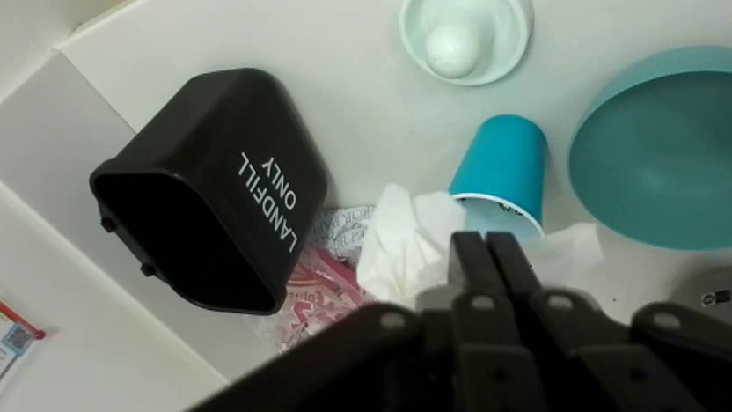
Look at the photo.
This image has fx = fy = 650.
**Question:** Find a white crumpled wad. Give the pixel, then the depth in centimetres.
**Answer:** [403, 246], 18.3 cm

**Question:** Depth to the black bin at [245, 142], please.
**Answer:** 56.4 cm

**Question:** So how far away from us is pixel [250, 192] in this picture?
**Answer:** 56.7 cm

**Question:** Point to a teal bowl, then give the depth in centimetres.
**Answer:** [702, 159], 51.5 cm

